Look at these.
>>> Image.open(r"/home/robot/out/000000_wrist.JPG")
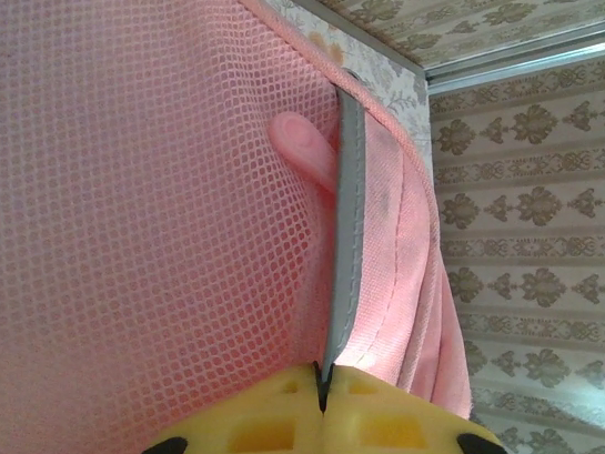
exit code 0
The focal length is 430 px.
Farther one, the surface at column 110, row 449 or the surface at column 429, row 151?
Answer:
surface at column 429, row 151
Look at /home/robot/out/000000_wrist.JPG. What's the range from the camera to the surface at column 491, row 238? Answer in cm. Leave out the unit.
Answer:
78.6
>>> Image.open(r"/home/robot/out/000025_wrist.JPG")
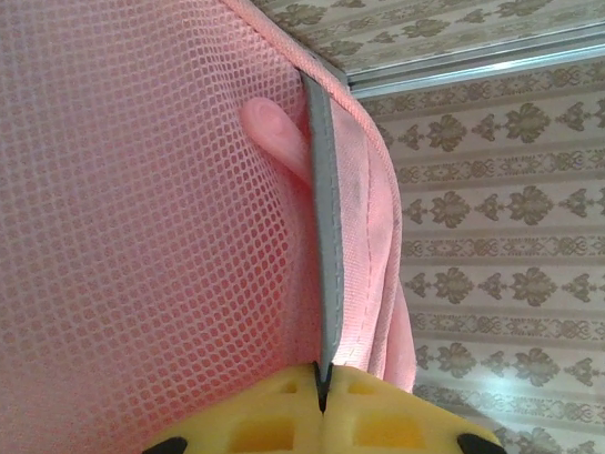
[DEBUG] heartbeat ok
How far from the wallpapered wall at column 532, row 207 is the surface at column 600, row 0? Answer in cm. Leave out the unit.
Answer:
31.6
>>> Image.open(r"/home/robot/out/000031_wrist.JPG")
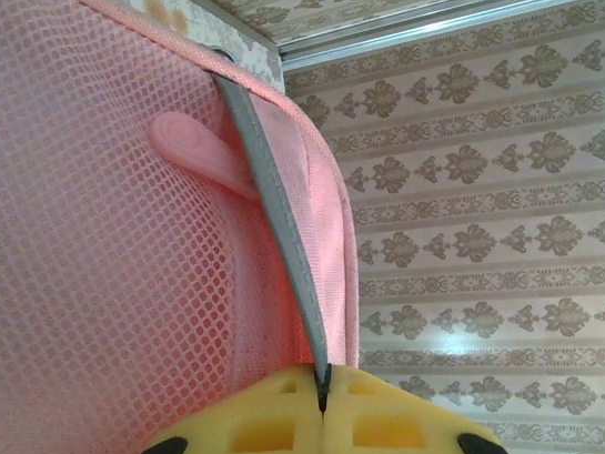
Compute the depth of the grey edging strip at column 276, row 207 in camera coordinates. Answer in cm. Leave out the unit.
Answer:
9.1
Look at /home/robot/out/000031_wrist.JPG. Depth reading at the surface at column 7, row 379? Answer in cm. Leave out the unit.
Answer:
8.4
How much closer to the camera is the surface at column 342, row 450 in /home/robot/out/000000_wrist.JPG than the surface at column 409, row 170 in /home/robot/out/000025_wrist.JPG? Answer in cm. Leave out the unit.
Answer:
76.8
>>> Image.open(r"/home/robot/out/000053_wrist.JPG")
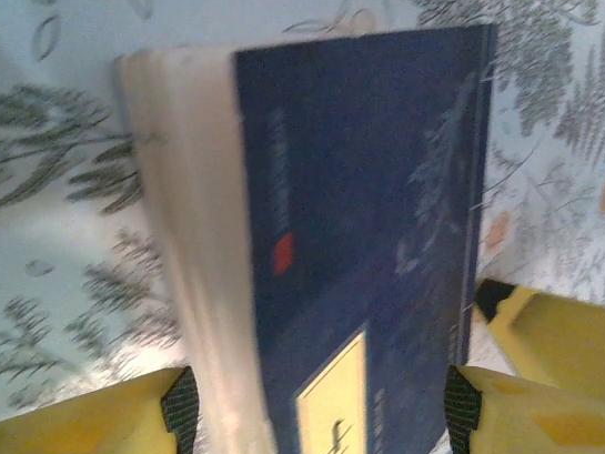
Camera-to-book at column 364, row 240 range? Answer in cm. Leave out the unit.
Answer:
11.0
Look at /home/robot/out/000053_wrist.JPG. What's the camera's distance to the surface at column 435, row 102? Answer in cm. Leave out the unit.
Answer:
12.5
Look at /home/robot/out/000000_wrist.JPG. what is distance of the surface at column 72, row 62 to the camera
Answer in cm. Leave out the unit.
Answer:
9.5
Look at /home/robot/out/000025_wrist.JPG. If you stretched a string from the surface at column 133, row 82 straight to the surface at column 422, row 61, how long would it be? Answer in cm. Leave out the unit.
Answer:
76.6
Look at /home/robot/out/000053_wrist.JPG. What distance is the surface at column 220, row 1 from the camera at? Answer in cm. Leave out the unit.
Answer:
9.5
